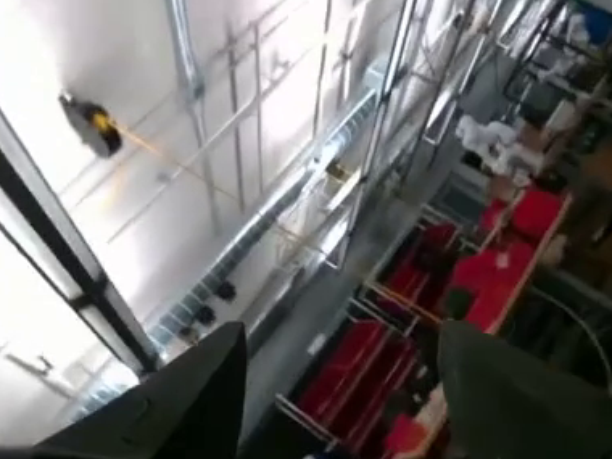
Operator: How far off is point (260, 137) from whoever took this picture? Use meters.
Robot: ~3.672 meters
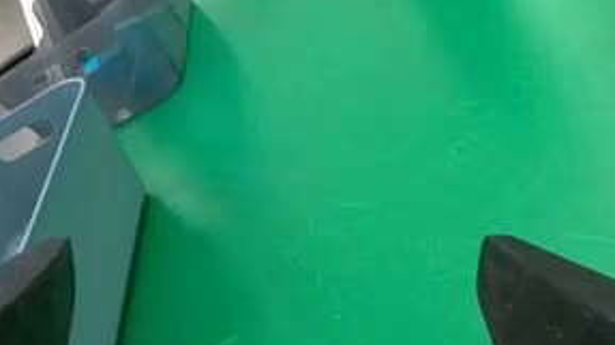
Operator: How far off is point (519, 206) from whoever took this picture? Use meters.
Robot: ~0.265 meters
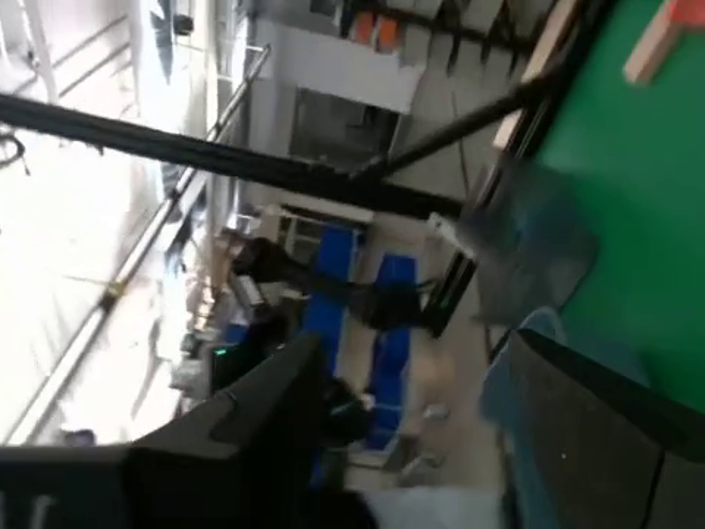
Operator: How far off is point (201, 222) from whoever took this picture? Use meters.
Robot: ~4.483 meters
